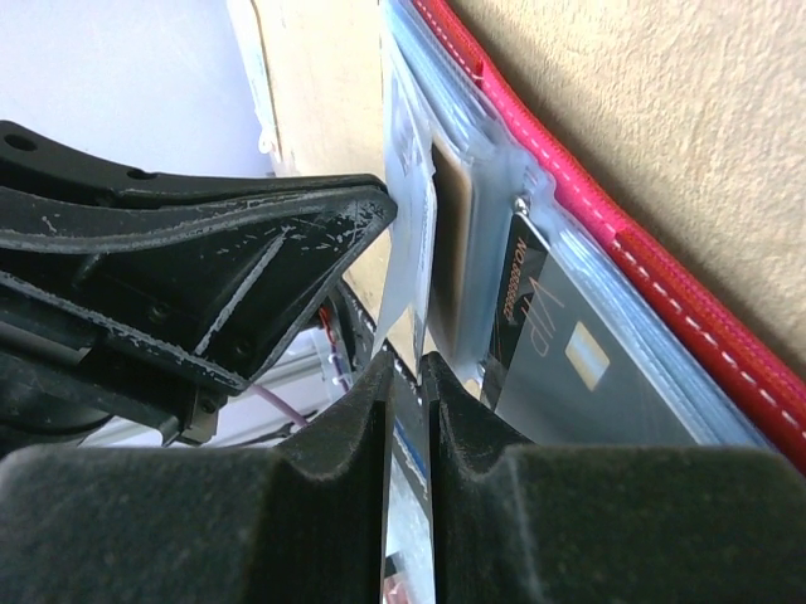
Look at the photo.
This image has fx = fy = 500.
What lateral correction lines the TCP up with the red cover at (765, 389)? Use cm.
Right by 4.5 cm.
